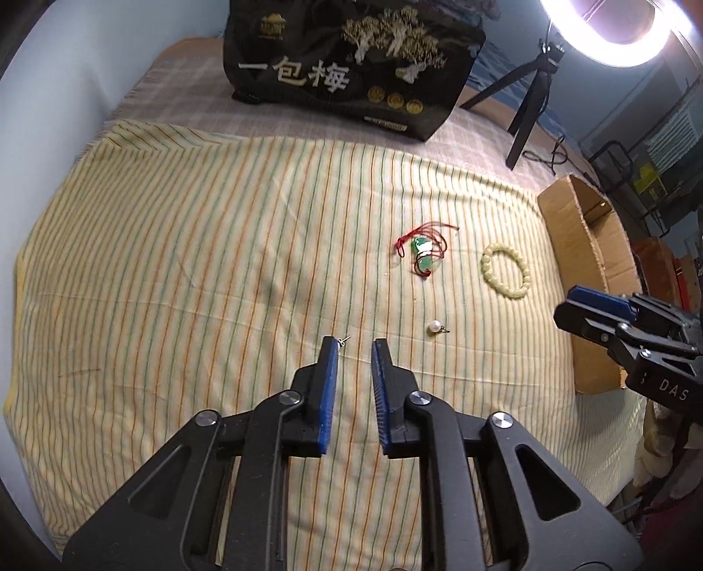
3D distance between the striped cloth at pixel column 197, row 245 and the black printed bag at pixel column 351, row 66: 8.2 inches.
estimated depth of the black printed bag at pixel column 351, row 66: 7.8 inches.
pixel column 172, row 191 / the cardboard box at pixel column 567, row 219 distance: 15.6 inches.
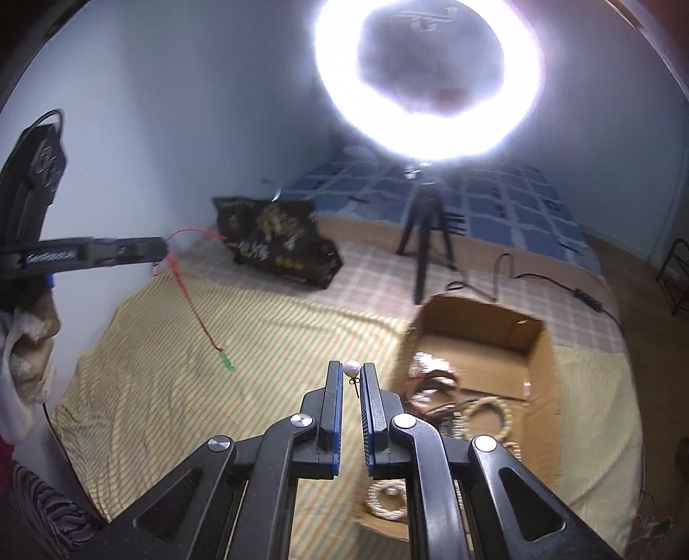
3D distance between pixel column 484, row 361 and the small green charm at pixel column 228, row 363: 13.5 inches.
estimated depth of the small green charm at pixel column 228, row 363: 13.2 inches.
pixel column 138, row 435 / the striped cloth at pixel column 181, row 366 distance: 5.2 inches.
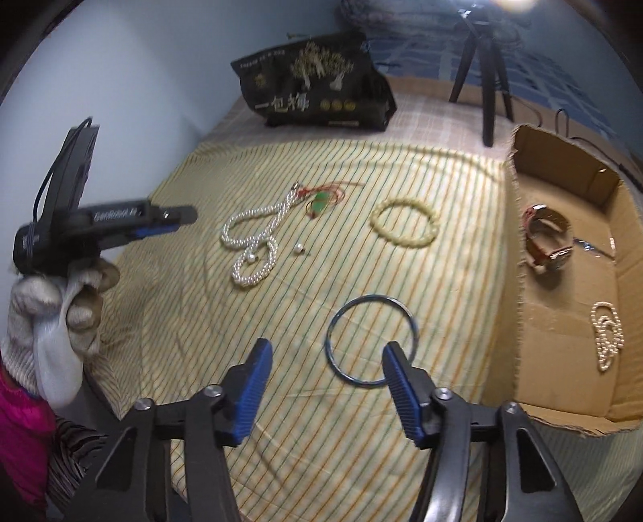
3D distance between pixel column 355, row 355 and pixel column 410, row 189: 6.7 inches.
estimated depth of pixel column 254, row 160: 12.9 inches.
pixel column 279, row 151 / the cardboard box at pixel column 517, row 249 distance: 12.4 inches.
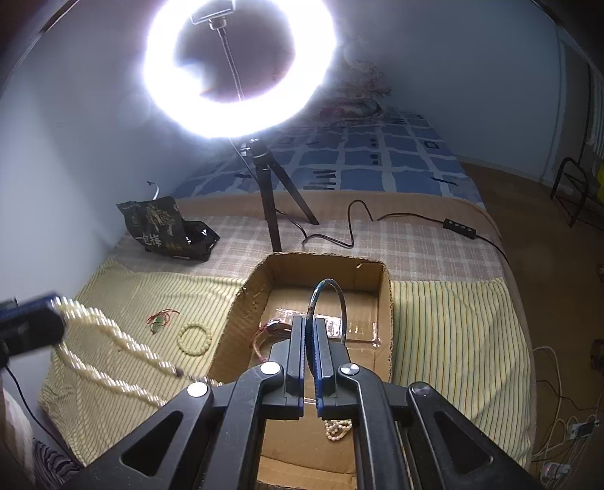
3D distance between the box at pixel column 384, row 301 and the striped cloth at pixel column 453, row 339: 4.5 inches.
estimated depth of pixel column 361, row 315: 11.6 inches.
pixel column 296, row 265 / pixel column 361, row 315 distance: 4.3 inches.
